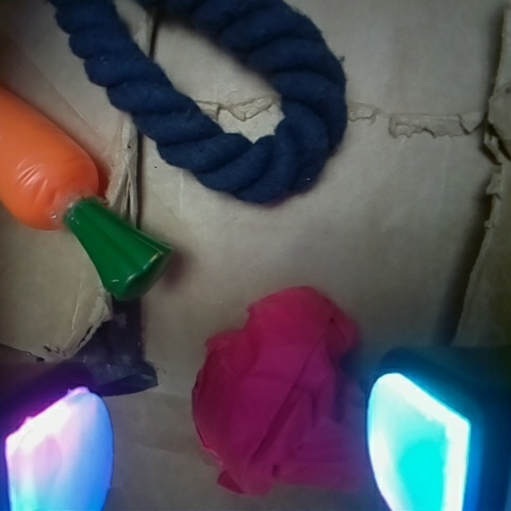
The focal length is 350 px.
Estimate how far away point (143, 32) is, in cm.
10.3
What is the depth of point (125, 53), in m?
0.09
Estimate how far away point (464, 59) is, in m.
0.09
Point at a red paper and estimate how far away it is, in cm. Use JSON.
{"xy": [275, 389], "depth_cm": 8.3}
